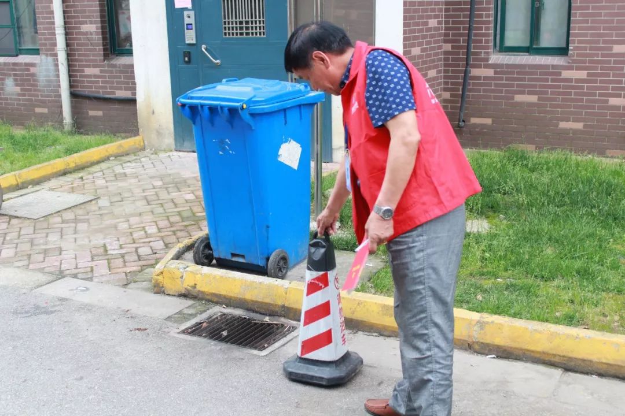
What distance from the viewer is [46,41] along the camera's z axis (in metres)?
10.6

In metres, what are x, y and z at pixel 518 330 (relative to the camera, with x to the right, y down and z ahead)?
(1.15, 0.69, 4.15)

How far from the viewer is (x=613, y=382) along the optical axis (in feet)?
12.7

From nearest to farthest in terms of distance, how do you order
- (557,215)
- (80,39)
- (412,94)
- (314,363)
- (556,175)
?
(412,94), (314,363), (557,215), (556,175), (80,39)

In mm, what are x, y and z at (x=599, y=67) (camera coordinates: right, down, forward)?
(3243, -1591, 8359)

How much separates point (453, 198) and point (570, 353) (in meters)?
1.52

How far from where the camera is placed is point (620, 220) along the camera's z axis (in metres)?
5.91

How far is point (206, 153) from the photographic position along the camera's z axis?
5102 millimetres

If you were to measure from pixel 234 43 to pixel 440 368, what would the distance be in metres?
6.31

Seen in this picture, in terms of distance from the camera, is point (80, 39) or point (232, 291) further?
point (80, 39)

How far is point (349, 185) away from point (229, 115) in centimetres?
177

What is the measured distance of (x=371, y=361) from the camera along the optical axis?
4.19 m

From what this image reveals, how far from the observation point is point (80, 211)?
282 inches

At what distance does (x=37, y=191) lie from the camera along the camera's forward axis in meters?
7.86

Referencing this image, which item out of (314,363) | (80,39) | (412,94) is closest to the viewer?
(412,94)

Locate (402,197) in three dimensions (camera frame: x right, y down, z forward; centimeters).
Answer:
(36, -4, 298)

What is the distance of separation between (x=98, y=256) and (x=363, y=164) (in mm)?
3595

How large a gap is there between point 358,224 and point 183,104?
7.04 ft

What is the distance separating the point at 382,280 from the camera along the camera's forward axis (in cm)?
498

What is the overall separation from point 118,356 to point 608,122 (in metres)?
6.39

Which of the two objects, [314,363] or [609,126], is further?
[609,126]

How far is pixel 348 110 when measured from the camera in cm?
306
